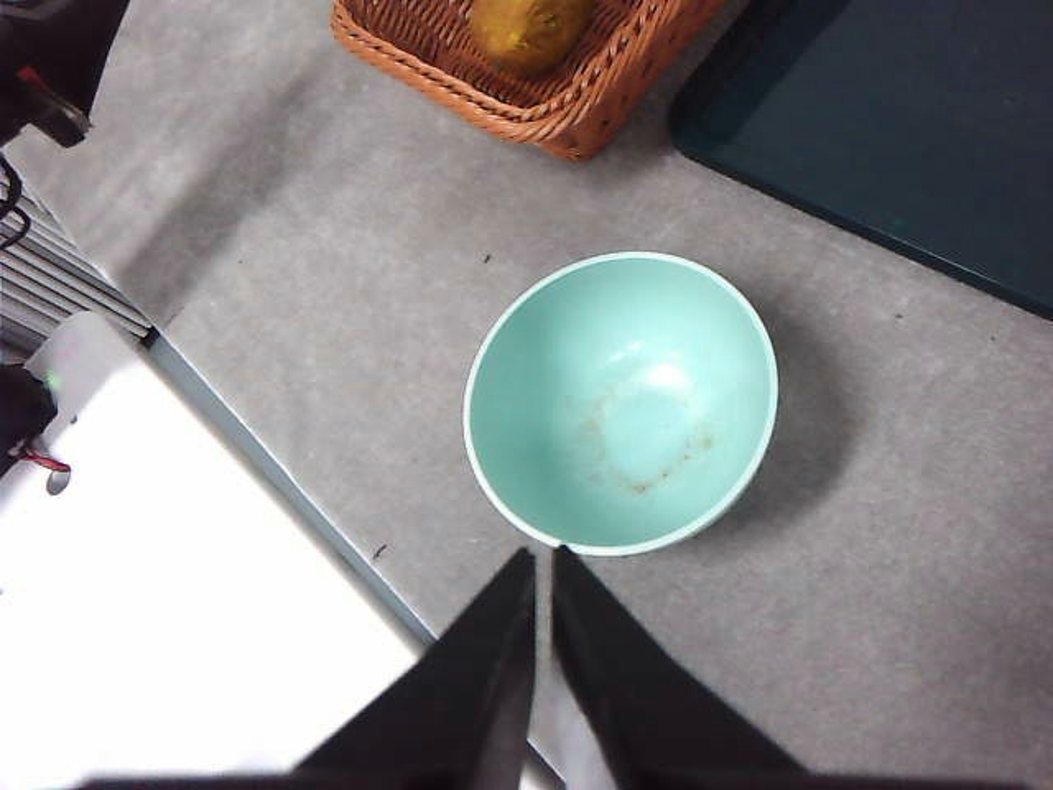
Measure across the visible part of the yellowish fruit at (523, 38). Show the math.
Actual size ≈ 5.8 cm
Edges: (471, 38), (579, 38)
Size in pixels = 579 - 471 = 108 px
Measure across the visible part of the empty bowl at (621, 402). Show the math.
Actual size ≈ 12.0 cm
Edges: (464, 404), (777, 404)
Size in pixels = 777 - 464 = 313 px
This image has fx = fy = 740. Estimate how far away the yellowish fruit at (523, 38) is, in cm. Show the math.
Depth = focal length · actual size / size in pixels = 740 · 5.8 / 108 = 39.7 cm
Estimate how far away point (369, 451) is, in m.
0.371
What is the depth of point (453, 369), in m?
0.372
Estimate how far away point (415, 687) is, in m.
0.080
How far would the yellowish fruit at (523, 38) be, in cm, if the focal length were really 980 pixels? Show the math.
Depth = focal length · actual size / size in pixels = 980 · 5.8 / 108 = 52.6 cm
